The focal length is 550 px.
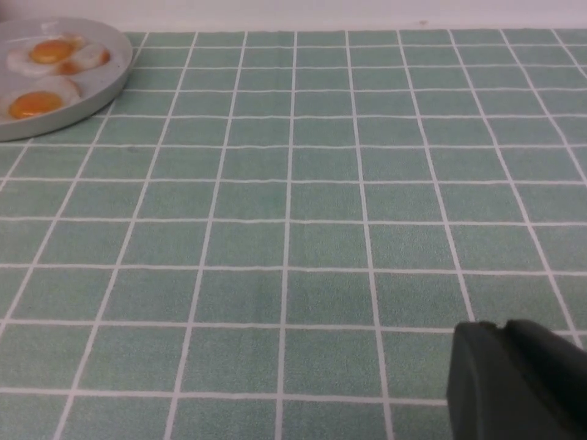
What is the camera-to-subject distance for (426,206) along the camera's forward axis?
0.353 meters

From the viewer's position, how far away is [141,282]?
30.6 cm

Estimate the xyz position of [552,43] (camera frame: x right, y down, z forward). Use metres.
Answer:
(0.236, -0.161, 0.520)

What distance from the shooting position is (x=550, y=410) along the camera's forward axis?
85mm

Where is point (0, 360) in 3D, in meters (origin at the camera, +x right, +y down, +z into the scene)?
(-0.144, 0.069, 0.269)

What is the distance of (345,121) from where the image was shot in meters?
0.427

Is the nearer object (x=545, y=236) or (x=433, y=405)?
(x=433, y=405)

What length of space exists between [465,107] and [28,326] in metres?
0.345

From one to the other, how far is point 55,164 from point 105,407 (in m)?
0.203

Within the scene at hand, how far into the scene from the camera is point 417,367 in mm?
266

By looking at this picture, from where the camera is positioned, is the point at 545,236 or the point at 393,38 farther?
the point at 393,38

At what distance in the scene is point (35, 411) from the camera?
249 millimetres

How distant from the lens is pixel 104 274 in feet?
1.021

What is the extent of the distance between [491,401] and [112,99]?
419mm

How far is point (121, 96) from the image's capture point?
45.9 cm

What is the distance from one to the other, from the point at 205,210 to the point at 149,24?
0.287m

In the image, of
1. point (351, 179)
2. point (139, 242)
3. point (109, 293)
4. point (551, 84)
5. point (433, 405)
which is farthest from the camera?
point (551, 84)

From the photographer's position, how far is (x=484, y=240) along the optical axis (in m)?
0.330

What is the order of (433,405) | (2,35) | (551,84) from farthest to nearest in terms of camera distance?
1. (2,35)
2. (551,84)
3. (433,405)

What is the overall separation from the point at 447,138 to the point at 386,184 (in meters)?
0.072

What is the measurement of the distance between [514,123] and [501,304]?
0.598ft

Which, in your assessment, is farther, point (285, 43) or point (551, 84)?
point (285, 43)

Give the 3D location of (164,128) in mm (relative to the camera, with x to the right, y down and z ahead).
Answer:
(-98, -70, 423)
